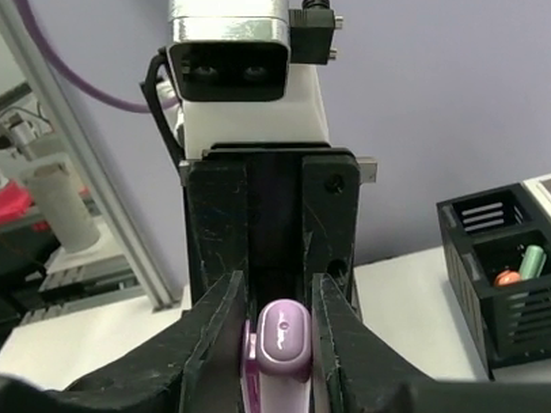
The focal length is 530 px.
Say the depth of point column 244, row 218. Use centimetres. 19.9 cm
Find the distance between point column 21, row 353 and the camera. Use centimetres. 89.3 cm
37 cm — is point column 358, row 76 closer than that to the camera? no
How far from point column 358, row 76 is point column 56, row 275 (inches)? 29.3 in
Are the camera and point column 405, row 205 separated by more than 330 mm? yes
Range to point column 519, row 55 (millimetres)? 708 mm
